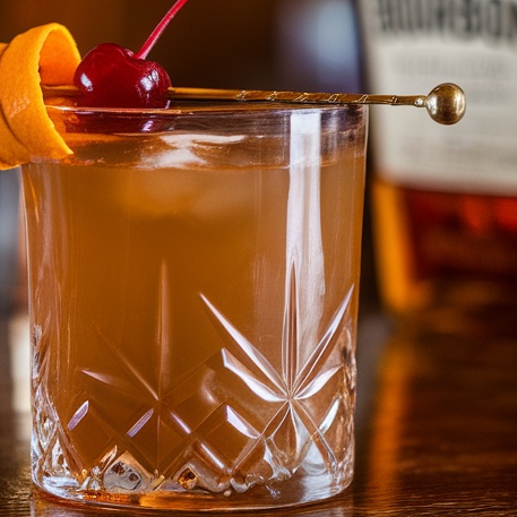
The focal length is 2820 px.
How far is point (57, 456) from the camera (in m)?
0.618
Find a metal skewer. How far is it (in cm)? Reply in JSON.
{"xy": [433, 103], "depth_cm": 62.4}
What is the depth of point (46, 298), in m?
0.621
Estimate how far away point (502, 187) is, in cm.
84.0
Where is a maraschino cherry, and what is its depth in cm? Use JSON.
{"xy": [137, 69], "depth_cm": 61.2}
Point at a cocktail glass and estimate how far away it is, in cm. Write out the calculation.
Pixel: (195, 304)
Edges: (171, 507), (222, 105)
Size in the image = √((222 − 171)² + (507 − 105)²) = 405 px
True size ≈ 8.7 cm
Depth = focal length × true size ÷ size in the image = 2820 × 8.7 ÷ 405 = 60.6 cm
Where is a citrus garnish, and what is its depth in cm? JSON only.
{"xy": [15, 95], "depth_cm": 60.7}
